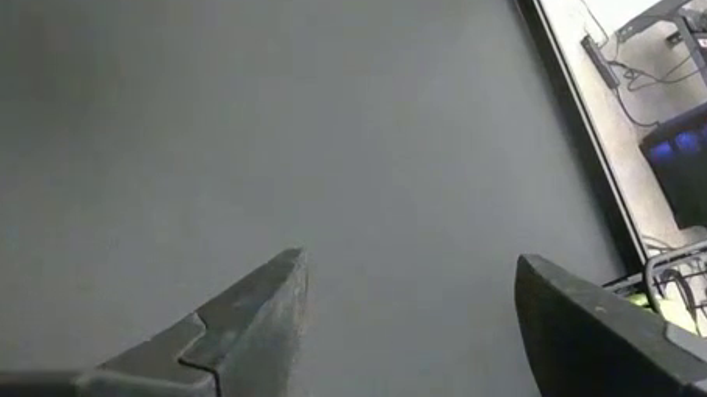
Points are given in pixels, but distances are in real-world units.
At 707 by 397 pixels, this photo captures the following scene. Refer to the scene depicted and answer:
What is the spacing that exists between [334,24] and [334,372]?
10.55 inches

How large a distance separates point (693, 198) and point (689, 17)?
1.063m

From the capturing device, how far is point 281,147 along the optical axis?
1.131 feet

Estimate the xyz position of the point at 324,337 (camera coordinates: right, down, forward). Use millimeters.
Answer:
(-17, 85, 315)

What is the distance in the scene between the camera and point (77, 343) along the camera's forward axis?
250 mm

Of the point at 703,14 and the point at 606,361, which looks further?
the point at 703,14

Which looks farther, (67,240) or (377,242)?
(377,242)

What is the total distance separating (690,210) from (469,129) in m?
2.296

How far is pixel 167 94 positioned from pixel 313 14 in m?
0.145

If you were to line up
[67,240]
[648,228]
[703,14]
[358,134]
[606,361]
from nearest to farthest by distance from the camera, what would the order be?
[606,361], [67,240], [358,134], [648,228], [703,14]

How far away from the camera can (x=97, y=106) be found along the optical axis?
293 millimetres

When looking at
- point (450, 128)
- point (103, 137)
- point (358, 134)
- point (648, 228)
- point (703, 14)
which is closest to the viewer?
point (103, 137)

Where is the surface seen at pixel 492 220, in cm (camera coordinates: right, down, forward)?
(11.8, 1.8, 42.6)

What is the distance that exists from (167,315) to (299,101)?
0.563 feet

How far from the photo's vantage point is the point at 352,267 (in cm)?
34.1

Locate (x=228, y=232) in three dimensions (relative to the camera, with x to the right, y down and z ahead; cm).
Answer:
(-7.5, 2.0, 30.7)

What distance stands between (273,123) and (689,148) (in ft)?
8.026

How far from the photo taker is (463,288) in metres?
0.383

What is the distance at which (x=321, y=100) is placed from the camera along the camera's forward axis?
37.6cm

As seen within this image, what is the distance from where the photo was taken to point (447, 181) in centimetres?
41.4

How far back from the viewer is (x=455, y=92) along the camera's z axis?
1.503ft

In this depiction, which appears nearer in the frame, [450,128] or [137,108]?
[137,108]

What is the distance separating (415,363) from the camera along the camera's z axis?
0.340 m
